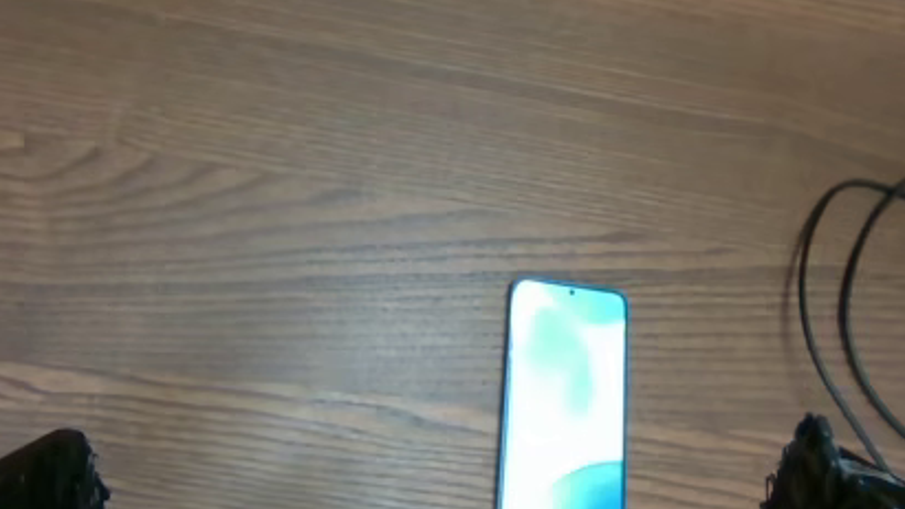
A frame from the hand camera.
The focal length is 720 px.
Operator: how far to strafe and how far to raise or lower to aim at the phone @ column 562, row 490
[centimeters]
Robot: right: 6.5 cm; down: 24.4 cm
Operator: If I'm looking through this camera, how far away is the phone? [centimeters]
Robot: 40.6 cm
